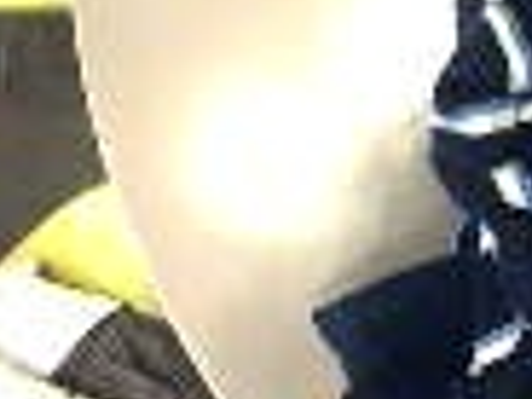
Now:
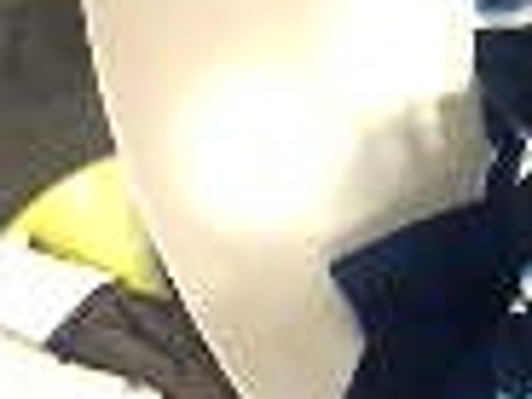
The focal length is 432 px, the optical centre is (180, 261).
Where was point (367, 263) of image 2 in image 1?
[349, 311]
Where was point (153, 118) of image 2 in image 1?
[147, 168]
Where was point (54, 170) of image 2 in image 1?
[61, 191]
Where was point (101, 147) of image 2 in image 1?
[103, 175]
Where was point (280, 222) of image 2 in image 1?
[273, 262]
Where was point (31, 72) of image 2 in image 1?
[35, 94]
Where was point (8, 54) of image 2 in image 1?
[12, 77]
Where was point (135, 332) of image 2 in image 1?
[138, 365]
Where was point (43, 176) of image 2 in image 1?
[51, 196]
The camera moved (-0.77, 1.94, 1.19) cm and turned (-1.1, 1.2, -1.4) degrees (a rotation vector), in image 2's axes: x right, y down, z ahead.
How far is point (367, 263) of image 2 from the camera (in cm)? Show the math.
Same point in image 1: (349, 311)
Lens distortion: too large to triangulate
Depth ≈ 16.0 cm
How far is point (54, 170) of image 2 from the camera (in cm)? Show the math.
Same point in image 1: (61, 191)
Lens distortion: small
With the camera's turn undone = (61, 191) rotated by (1.1, -1.2, 1.4) degrees = (53, 179)
Disparity in y = 179 - 170 = 9 px, too small to triangulate
Depth ≈ 134.3 cm
